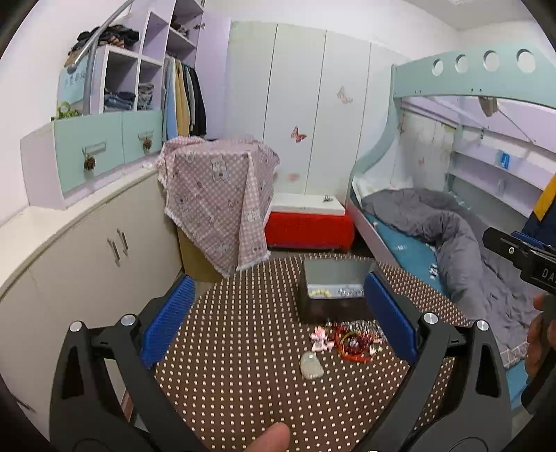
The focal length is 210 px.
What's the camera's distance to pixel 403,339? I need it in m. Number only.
0.06
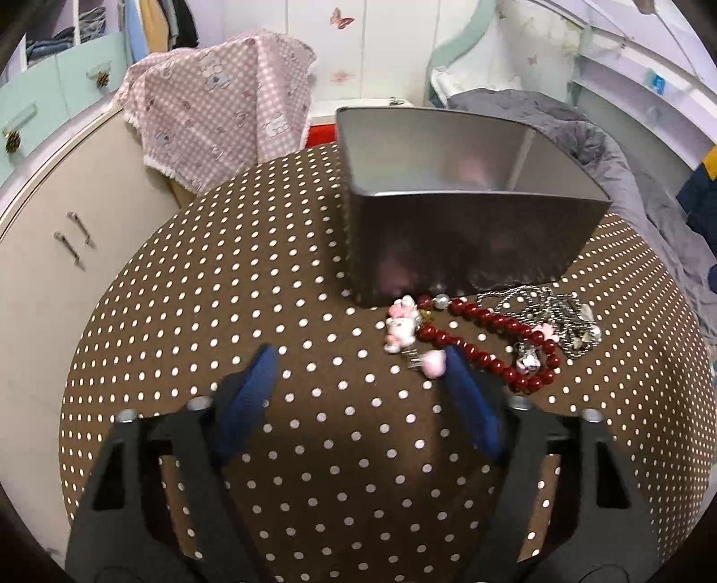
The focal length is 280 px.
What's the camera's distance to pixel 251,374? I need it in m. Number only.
0.08
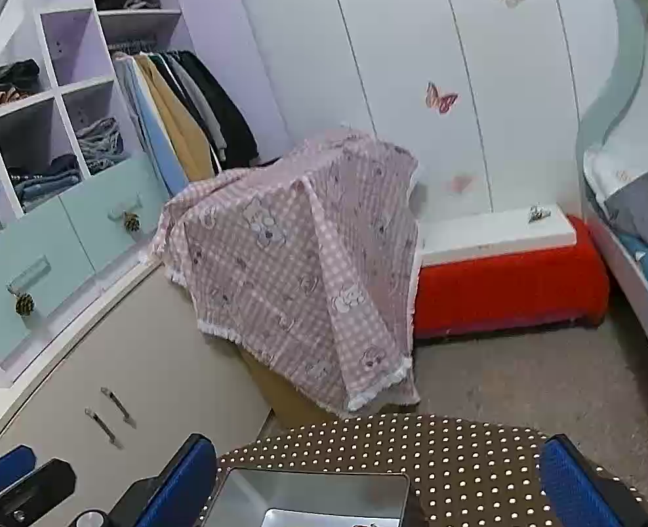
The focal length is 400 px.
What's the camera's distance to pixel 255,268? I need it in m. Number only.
1.05
